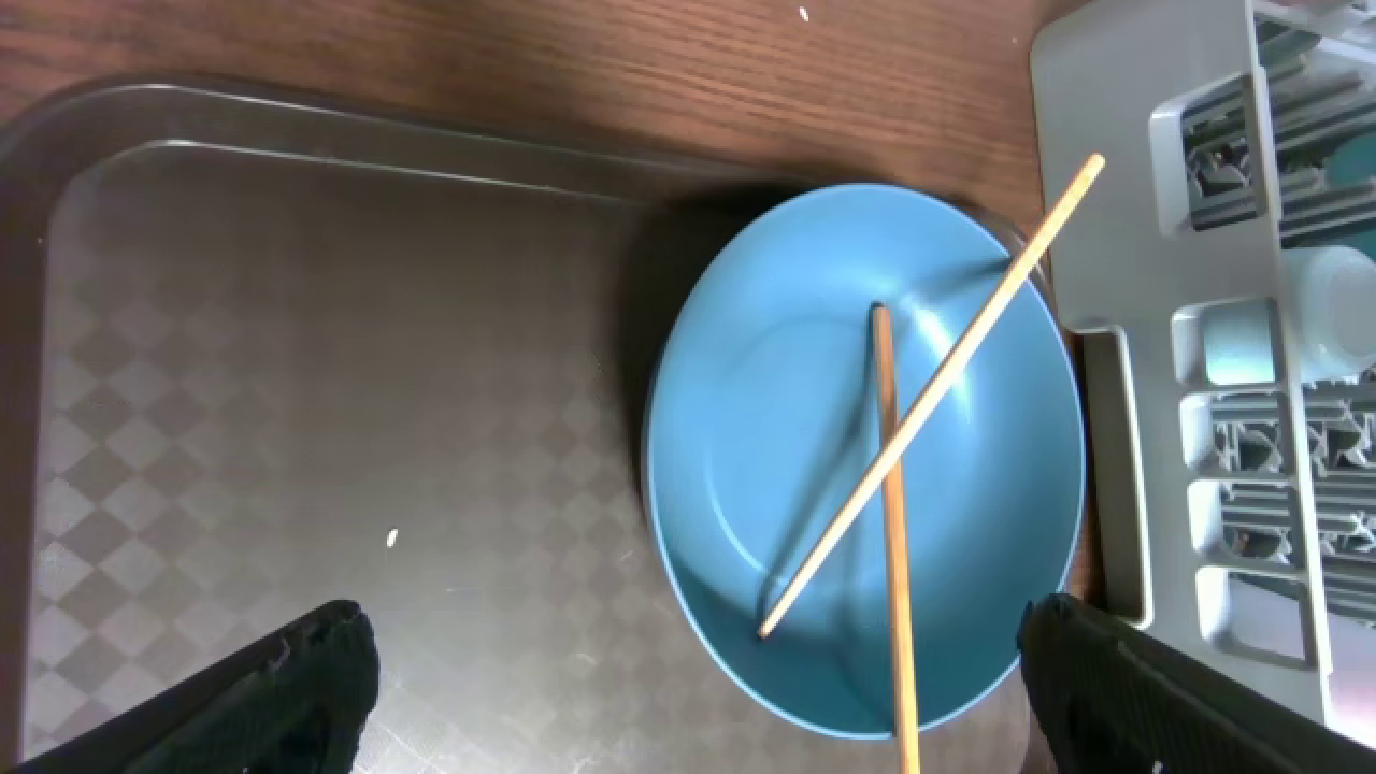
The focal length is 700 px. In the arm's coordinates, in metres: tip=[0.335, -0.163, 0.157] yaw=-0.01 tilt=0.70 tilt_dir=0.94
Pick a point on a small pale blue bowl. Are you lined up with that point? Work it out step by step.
Small pale blue bowl: pixel (762, 428)
Spot straight below the gripper: (481, 523)
Offset right in the image ≈ 0.110 m
Offset up in the image ≈ 0.036 m
Image right, in the arm's axes = (cos(yaw), sin(yaw)) = (cos(-0.01), sin(-0.01)) = (1.000, -0.010)
Image up, in the arm's axes = (-sin(yaw), cos(yaw)) = (0.010, 1.000)
Move = offset right × image right + offset up × image up = 0.110 × (1.000, -0.010) + 0.036 × (0.010, 1.000) = (0.110, 0.035) m
Target = tip + move = (0.335, -0.163) + (0.110, 0.035) = (0.445, -0.128) m
Distance to move = √(0.110² + 0.035²) = 0.115 m
Lined up (within 0.02 m)? 0.115 ≥ 0.02, so no
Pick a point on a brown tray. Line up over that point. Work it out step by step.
Brown tray: pixel (340, 302)
Spot straight below the gripper: (481, 523)
Offset right in the image ≈ -0.048 m
Offset up in the image ≈ 0.074 m
Image right, in the arm's axes = (cos(yaw), sin(yaw)) = (cos(-0.01), sin(-0.01)) = (1.000, -0.010)
Image up, in the arm's axes = (-sin(yaw), cos(yaw)) = (0.010, 1.000)
Move = offset right × image right + offset up × image up = -0.048 × (1.000, -0.010) + 0.074 × (0.010, 1.000) = (-0.047, 0.074) m
Target = tip + move = (0.335, -0.163) + (-0.047, 0.074) = (0.288, -0.089) m
Distance to move = √((-0.047)² + 0.074²) = 0.088 m
Lined up already (within 0.02 m)? 0.088 ≥ 0.02, so no
